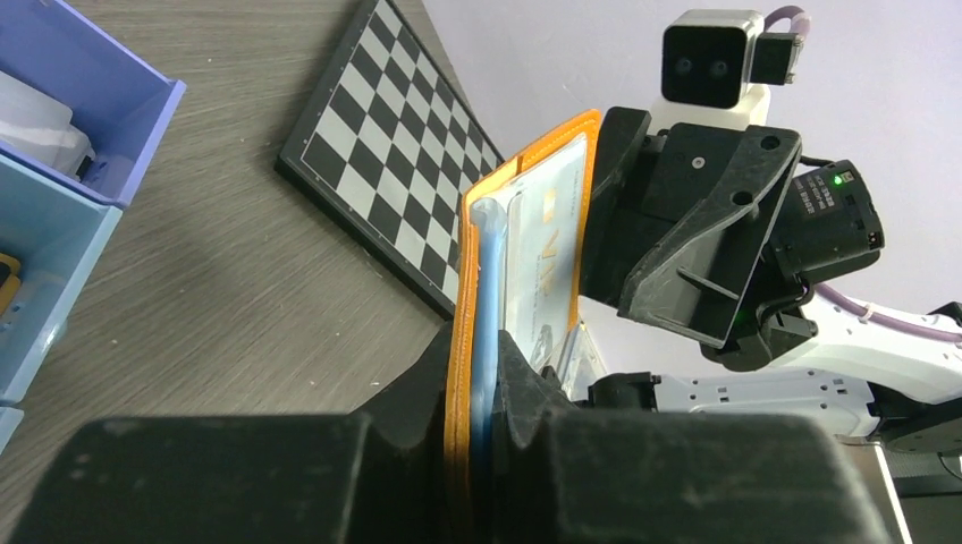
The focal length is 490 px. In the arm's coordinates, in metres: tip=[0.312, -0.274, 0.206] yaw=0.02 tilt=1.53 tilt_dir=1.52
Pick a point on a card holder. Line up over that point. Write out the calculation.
Card holder: at (475, 337)
Where the gripper would land: (146, 439)
Error right in the image ≈ -0.028 m, after correcting for the viewing angle (in raw pixels, the point is right of the landing spot)
Error up in the image ≈ -0.020 m, after correcting for the viewing angle (in raw pixels, the point is above the landing spot)
Image right, in the arm's axes = (cos(yaw), sin(yaw)) = (cos(0.02), sin(0.02)) = (1.000, 0.020)
Image up, in the arm's axes = (-sin(yaw), cos(yaw)) = (-0.020, 1.000)
Move = error right * image right + error up * image up = -0.028 * (1.000, 0.020) + (-0.020) * (-0.020, 1.000) = (-0.028, -0.021) m
Target = tip + move = (0.312, -0.274) + (-0.028, -0.021) = (0.284, -0.295) m
Distance to move = sqrt((-0.028)^2 + (-0.021)^2) = 0.035 m
Lined up to begin with (within 0.02 m)? 0.035 >= 0.02, so no
